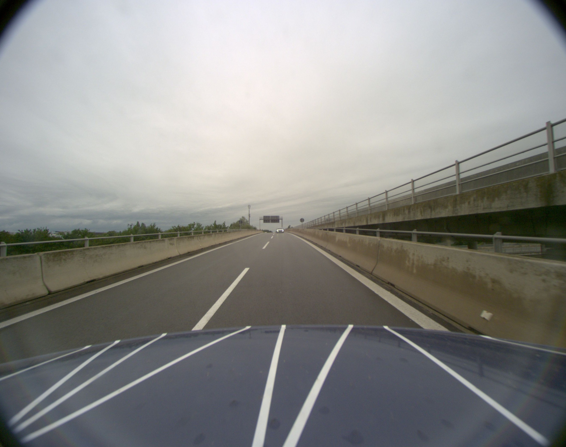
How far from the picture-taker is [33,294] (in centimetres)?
455

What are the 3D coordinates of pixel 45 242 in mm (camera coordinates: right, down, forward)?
(-47585, 3255, 39577)

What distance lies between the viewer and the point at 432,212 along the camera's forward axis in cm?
748

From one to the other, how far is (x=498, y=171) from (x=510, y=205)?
268 centimetres

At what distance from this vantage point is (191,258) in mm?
10819

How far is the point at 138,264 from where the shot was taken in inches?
308

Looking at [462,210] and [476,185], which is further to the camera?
[476,185]

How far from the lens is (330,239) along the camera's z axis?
35.6 ft

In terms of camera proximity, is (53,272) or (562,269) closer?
(53,272)

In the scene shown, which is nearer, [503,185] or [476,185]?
[503,185]

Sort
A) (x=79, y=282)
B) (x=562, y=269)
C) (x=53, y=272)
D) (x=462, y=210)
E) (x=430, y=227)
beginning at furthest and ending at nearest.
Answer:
(x=430, y=227)
(x=562, y=269)
(x=462, y=210)
(x=79, y=282)
(x=53, y=272)

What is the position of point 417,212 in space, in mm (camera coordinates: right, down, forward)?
(5591, -543, 8343)

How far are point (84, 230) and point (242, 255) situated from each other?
49882 millimetres

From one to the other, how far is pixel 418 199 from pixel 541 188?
20.7 feet

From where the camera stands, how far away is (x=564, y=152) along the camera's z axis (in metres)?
5.02

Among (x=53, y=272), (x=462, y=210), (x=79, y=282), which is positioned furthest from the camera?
(x=462, y=210)

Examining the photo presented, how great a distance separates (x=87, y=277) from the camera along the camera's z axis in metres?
5.84

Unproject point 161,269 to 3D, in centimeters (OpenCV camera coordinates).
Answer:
(-547, 197, 889)

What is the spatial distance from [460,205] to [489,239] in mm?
2727

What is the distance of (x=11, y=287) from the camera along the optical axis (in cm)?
424

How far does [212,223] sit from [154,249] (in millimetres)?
40489

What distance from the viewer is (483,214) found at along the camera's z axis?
5.55 metres

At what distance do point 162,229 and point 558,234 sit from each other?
52176 millimetres
